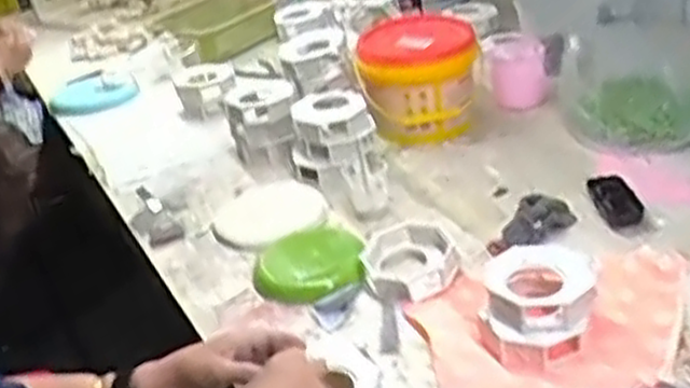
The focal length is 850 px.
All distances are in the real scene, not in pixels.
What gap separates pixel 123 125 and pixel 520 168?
77.1 cm

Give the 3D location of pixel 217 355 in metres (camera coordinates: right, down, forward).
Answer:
(-0.133, 0.168, 0.896)

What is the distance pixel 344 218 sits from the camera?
1.213m

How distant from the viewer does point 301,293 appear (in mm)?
1045

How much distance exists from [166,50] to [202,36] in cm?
8.2

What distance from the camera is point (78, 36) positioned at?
2.030 meters

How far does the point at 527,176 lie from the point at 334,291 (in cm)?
34.7

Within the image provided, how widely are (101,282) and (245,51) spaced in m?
0.935

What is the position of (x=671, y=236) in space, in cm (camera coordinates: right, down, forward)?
(40.8, 5.3, 105.8)

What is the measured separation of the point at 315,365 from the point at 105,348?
1.785m

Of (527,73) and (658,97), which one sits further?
(527,73)

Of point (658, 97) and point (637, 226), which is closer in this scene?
point (637, 226)

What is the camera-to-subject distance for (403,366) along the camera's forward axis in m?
0.930

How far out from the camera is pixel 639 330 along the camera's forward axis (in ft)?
2.989

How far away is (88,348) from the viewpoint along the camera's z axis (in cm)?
246.0

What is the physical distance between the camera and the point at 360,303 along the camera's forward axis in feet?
3.360

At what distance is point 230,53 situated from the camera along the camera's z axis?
1793 mm

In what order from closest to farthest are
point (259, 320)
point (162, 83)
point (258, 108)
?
1. point (259, 320)
2. point (258, 108)
3. point (162, 83)

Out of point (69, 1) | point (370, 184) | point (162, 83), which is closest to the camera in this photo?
point (370, 184)

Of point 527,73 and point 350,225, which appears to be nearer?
point 350,225

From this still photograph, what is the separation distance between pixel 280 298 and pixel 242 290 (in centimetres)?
6.0

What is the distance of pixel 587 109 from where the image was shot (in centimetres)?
127.5

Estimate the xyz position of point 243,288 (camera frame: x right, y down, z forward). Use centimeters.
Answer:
(-13.0, 12.0, 109.2)
